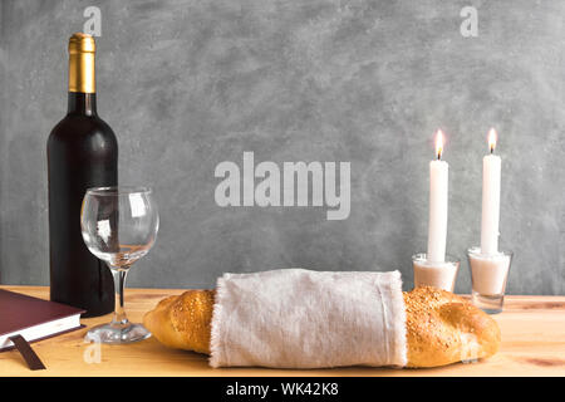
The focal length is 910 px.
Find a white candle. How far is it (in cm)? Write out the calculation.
Pixel: (437, 205)
Edges: (436, 261), (440, 131)
Span in the image = sqrt((440 - 436)^2 + (261 - 131)^2) = 130 px
Physical span ≈ 14.6 cm
Depth = focal length * physical span / span in the image = 910 * 14.6 / 130 = 102.2 cm
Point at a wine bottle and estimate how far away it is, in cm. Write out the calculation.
Pixel: (69, 186)
Edges: (79, 33), (84, 314)
Span in the image = sqrt((84 - 79)^2 + (314 - 33)^2) = 281 px
Physical span ≈ 29.8 cm
Depth = focal length * physical span / span in the image = 910 * 29.8 / 281 = 96.5 cm
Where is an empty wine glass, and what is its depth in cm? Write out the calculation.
Pixel: (119, 246)
Edges: (118, 343), (119, 186)
Span in the image = sqrt((119 - 118)^2 + (343 - 186)^2) = 157 px
Physical span ≈ 15.3 cm
Depth = focal length * physical span / span in the image = 910 * 15.3 / 157 = 88.7 cm
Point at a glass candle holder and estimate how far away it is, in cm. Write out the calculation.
Pixel: (489, 278)
Edges: (487, 254), (490, 313)
Span in the image = sqrt((490 - 487)^2 + (313 - 254)^2) = 59 px
Physical span ≈ 6.6 cm
Depth = focal length * physical span / span in the image = 910 * 6.6 / 59 = 101.8 cm
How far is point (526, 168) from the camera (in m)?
1.118
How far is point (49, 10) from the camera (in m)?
1.134
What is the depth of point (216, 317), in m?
0.848
